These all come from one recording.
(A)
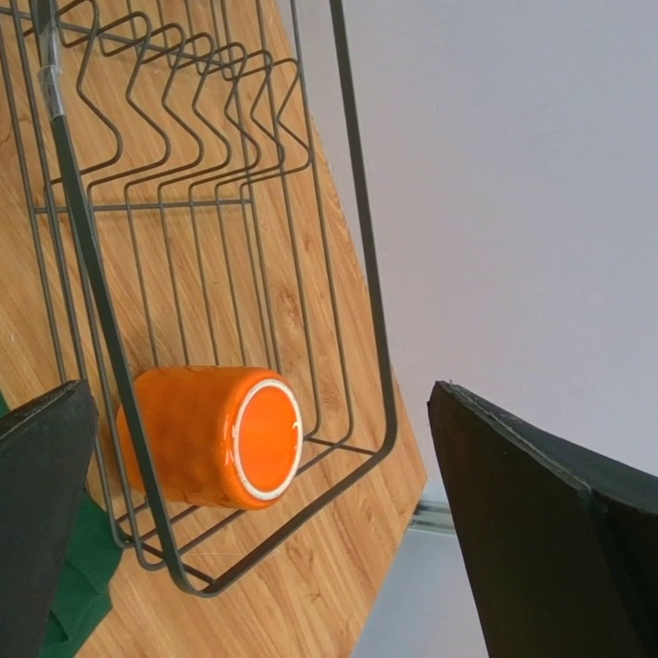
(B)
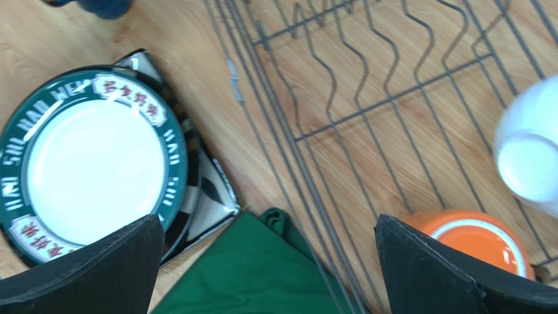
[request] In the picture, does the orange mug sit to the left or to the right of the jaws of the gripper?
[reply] right
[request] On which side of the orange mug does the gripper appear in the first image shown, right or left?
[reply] right
